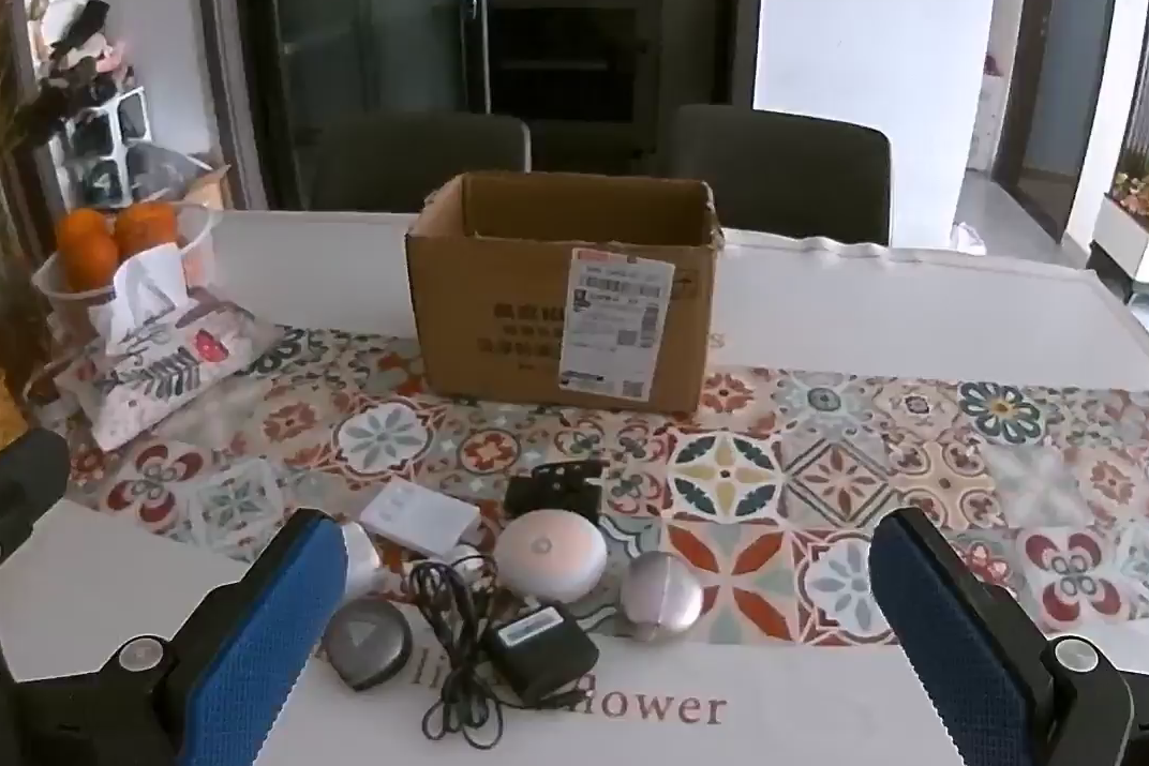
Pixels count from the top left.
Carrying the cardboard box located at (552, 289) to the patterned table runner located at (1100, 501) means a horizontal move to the right in the frame.
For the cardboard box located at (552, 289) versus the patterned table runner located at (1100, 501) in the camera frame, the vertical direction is up.
